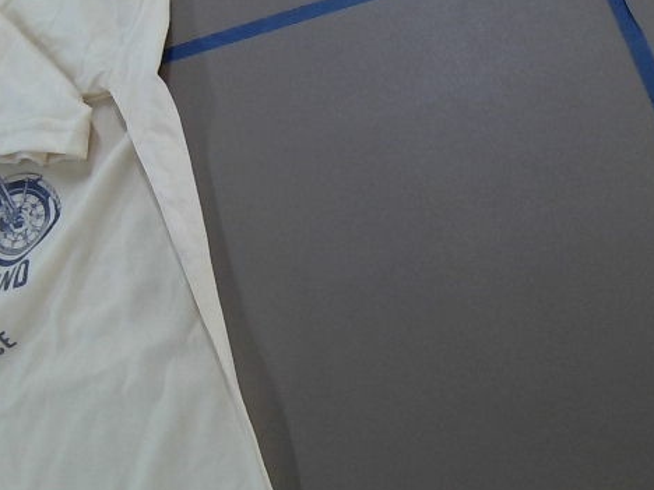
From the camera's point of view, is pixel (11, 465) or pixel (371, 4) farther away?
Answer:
pixel (371, 4)
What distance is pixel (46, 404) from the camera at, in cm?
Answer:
33 cm
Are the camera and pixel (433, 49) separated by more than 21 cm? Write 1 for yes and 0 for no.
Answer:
1
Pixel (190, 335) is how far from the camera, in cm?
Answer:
33 cm
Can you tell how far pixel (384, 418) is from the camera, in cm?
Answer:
29 cm
